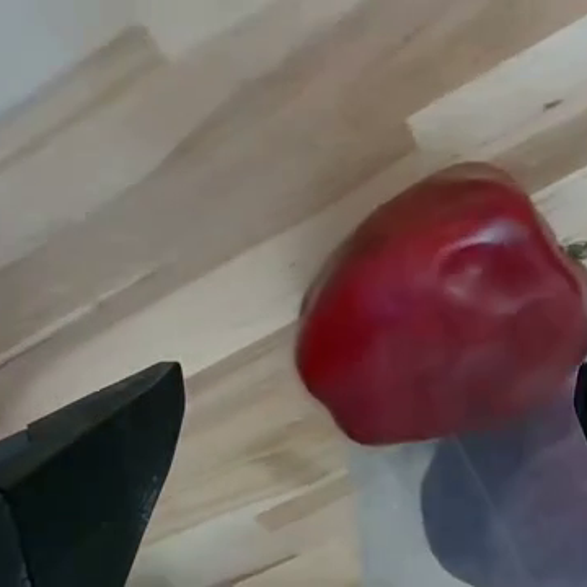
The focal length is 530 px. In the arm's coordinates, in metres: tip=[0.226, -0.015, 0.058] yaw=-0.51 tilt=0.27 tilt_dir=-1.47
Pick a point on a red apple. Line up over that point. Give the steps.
Red apple: pixel (445, 302)
Going straight down, the gripper lands at: (364, 325)
Offset right in the picture ≈ 0.018 m
Offset up in the picture ≈ 0.008 m
Picture right, in the arm's axes = (cos(yaw), sin(yaw)) = (cos(-0.51), sin(-0.51)) = (0.873, -0.488)
Picture up, in the arm's axes = (-sin(yaw), cos(yaw)) = (0.488, 0.873)
Move = offset right × picture right + offset up × picture up = 0.018 × (0.873, -0.488) + 0.008 × (0.488, 0.873) = (0.020, -0.002) m
New position = tip + move = (0.226, -0.015) + (0.020, -0.002) = (0.246, -0.017) m
Length of the move = √(0.020² + (-0.002)²) = 0.02010 m
Already lined up (within 0.02 m)? 0.02010 ≥ 0.02, so no
